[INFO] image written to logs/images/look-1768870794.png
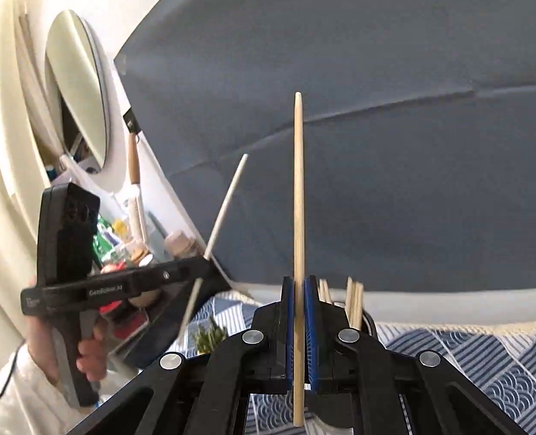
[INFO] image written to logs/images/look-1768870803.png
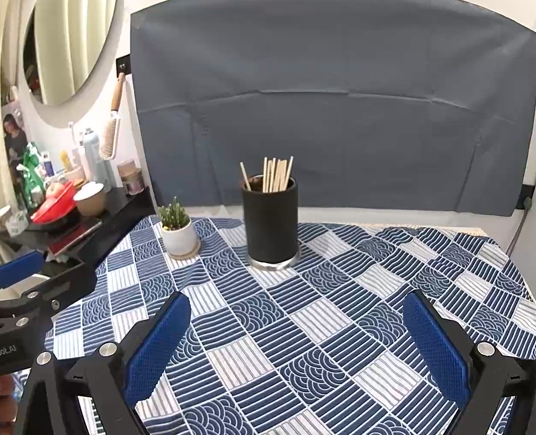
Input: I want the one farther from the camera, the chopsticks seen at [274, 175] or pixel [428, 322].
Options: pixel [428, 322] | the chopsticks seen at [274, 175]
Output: the chopsticks seen at [274, 175]
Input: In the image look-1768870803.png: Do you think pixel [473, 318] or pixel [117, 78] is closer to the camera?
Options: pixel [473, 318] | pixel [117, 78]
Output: pixel [473, 318]
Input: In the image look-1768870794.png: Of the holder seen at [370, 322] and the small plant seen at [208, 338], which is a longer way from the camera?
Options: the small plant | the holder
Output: the small plant
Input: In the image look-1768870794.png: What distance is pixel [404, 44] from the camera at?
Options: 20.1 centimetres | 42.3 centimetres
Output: 20.1 centimetres
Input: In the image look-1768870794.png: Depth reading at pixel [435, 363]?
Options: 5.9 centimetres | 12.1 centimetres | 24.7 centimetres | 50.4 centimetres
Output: 5.9 centimetres
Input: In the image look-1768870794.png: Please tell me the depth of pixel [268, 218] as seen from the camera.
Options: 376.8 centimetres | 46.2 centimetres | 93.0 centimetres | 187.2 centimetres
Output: 46.2 centimetres
